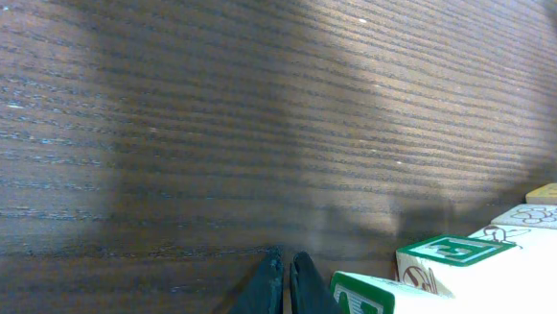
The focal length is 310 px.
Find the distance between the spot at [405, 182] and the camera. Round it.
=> 12 centimeters
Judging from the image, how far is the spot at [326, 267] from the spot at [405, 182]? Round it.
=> 5 centimeters
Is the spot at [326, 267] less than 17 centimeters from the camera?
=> yes
